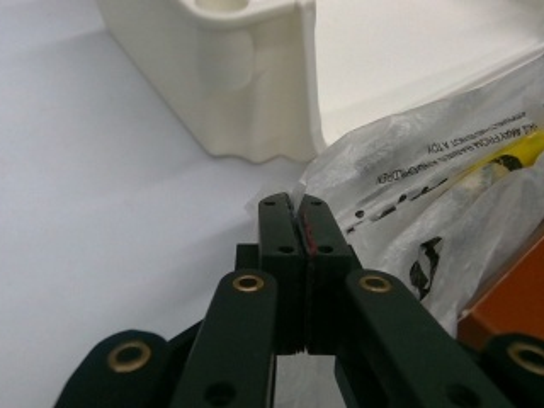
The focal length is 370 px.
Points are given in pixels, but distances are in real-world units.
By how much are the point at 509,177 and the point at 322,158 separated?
6.9 cm

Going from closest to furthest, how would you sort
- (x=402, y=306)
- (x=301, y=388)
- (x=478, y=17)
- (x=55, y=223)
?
(x=402, y=306), (x=301, y=388), (x=55, y=223), (x=478, y=17)

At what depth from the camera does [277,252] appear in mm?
82

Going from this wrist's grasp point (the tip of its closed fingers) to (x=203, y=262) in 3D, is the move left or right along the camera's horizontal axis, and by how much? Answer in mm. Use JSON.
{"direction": "left", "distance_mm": 32}

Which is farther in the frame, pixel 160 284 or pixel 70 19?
pixel 70 19

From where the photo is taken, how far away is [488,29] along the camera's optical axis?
267 millimetres

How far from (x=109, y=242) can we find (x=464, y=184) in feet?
0.45

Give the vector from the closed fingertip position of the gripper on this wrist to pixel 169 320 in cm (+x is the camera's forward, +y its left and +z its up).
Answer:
(1.6, 4.1, -3.5)

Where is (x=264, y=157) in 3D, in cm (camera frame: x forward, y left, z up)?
(17.1, 0.4, 2.2)

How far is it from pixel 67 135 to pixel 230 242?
10.3cm

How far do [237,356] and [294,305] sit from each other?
0.096 ft

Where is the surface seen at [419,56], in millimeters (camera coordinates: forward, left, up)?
(240, -94, 94)

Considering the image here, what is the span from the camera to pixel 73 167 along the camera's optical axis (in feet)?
0.54

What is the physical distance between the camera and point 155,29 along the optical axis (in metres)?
0.14

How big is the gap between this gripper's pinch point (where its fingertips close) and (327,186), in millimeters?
48

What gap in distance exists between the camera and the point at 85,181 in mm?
162

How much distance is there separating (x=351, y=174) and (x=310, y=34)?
0.06m

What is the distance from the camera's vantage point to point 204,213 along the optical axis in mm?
157

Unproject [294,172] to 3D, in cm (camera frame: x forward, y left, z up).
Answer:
(17.4, -1.0, 1.5)

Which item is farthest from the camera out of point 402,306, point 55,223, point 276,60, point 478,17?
point 478,17

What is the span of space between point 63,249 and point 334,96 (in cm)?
15.7

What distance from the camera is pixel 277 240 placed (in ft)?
0.28

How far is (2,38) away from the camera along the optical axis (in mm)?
224

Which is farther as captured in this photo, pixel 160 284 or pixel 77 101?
pixel 77 101

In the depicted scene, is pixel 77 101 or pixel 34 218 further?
pixel 77 101

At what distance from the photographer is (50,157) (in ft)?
0.55

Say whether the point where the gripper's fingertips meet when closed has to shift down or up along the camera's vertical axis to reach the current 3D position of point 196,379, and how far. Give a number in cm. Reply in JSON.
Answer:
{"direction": "down", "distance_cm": 1.8}
